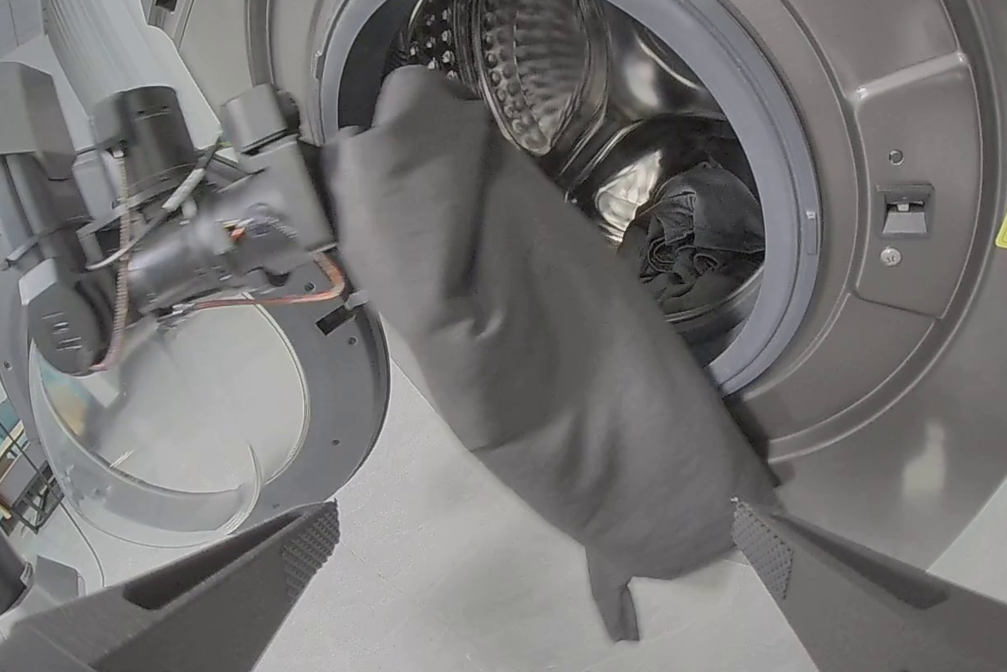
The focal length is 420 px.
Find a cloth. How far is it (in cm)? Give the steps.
Location: (545, 354)
Endpoints: (440, 413), (628, 268)
Size in pixels = sqrt((628 - 440)^2 + (413 - 268)^2) = 237 px
True size: about 11.9 cm
Depth = focal length * true size / size in pixels = 420 * 11.9 / 237 = 21.1 cm
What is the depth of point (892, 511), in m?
0.224
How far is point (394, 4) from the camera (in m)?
0.187
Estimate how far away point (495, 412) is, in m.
0.193
